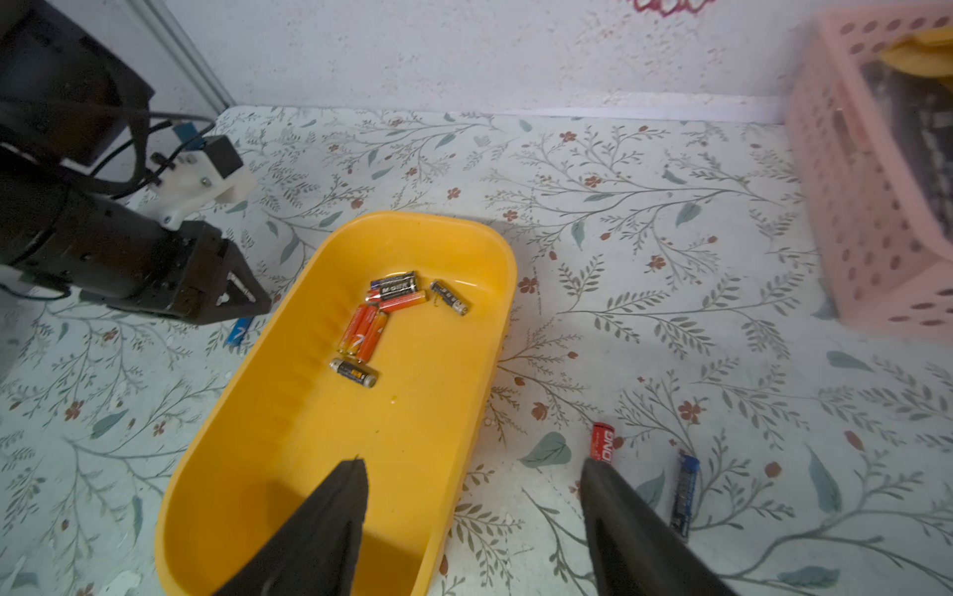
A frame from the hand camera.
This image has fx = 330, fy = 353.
How far does the red battery at [602, 441] sit from the gripper fingertips?
(A) 0.145 m (B) 0.664 m (C) 0.310 m
Answer:
A
